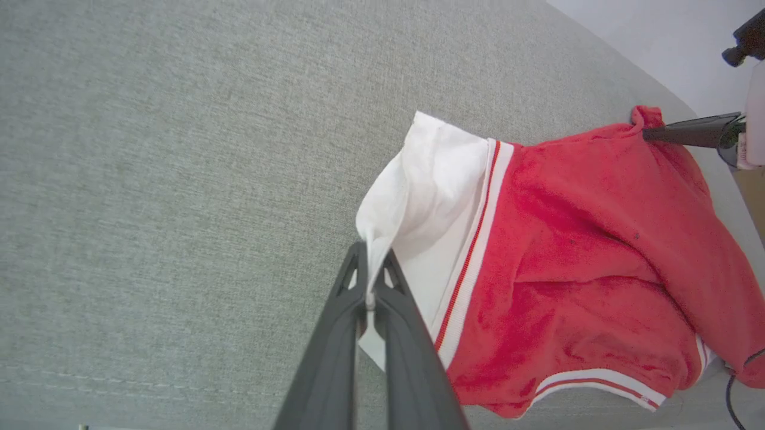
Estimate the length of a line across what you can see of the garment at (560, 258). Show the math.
Actual span ≈ 17.4 cm
Edge pixels: (557, 140), (564, 388)
Span in pixels = √((564 − 557)² + (388 − 140)²) = 248 px
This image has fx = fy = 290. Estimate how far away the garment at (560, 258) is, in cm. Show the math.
Distance = focal length × actual span ÷ span in pixels = 290 × 17.4 ÷ 248 = 20.3 cm
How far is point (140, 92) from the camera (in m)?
0.13
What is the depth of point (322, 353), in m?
0.06
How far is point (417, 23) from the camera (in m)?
0.21
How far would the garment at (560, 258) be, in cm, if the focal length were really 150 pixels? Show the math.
Distance = focal length × actual span ÷ span in pixels = 150 × 17.4 ÷ 248 = 10.5 cm
